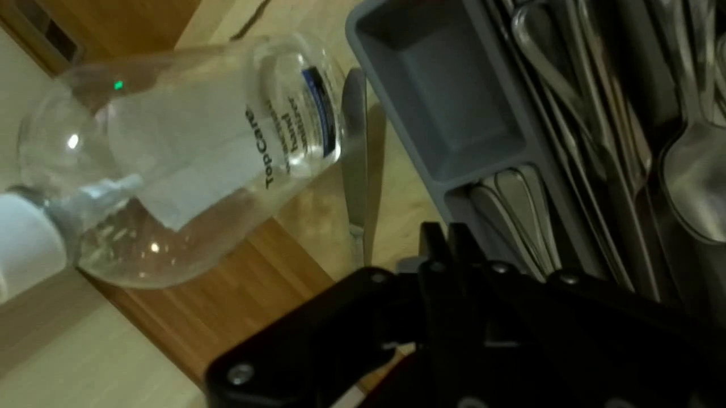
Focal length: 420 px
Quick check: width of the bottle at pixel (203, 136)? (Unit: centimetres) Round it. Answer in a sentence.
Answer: Side to side, the width of the bottle at pixel (203, 136) is about 10 cm.
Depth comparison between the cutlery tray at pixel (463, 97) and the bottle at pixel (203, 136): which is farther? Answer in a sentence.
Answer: In terms of distance to the camera, between the cutlery tray at pixel (463, 97) and the bottle at pixel (203, 136) the larger belongs to the cutlery tray.
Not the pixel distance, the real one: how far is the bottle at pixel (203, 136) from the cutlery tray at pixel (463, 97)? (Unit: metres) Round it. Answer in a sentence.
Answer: The cutlery tray at pixel (463, 97) lies at a distance from the bottle at pixel (203, 136) of about 0.17 m.
